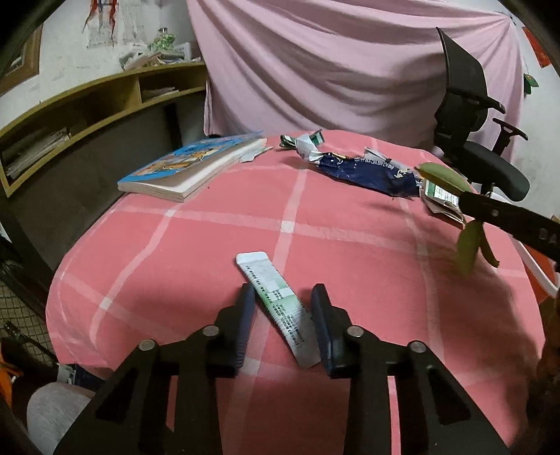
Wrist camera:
Prompt: Does the flat white-and-green sachet measure less than 0.8 cm from side to side?
Response: no

Prompt: For this photo, is the flat white-and-green sachet or the blue cover closer to the camera?
Response: the flat white-and-green sachet

Prompt: I want to know how far the flat white-and-green sachet located at (276, 298) is from the blue cover located at (178, 160).
Response: 22.3 cm

